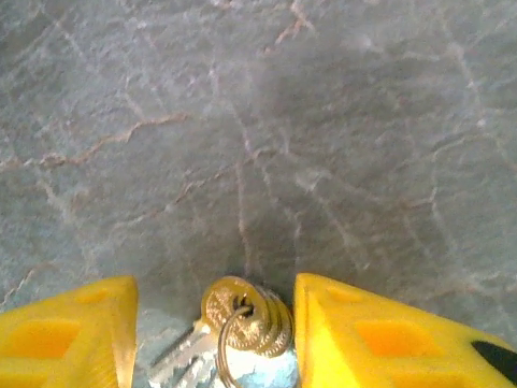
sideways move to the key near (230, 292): right: 0.3 cm
